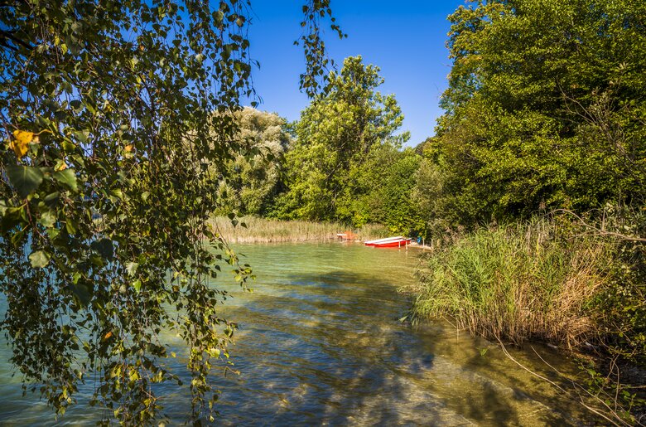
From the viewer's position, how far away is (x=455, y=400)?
5758 millimetres

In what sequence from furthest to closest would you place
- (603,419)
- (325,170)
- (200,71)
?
(325,170) → (603,419) → (200,71)

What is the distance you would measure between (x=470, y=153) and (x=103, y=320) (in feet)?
58.1

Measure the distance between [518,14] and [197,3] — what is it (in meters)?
18.2

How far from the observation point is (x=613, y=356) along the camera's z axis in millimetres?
6102

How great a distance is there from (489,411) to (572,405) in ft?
3.67

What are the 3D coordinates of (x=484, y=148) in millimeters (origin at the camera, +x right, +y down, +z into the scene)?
(6087, -2441, 15383)

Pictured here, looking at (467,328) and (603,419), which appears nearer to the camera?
(603,419)

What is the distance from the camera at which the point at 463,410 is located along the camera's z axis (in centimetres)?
548

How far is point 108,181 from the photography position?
201cm

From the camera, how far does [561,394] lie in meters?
5.78

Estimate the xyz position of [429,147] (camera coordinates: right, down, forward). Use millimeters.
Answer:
(7471, -4593, 28578)

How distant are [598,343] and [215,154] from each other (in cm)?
747

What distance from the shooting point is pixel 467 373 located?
21.7ft

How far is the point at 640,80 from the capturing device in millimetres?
12016

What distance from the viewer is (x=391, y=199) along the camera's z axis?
32.7 m

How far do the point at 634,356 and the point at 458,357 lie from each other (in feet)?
8.55

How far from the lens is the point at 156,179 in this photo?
8.93 feet

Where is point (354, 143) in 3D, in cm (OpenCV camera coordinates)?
(321, -700, 4097)

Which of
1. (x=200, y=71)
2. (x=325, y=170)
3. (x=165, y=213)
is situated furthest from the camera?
(x=325, y=170)

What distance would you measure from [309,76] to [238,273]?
1.96 metres

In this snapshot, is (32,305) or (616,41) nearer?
(32,305)
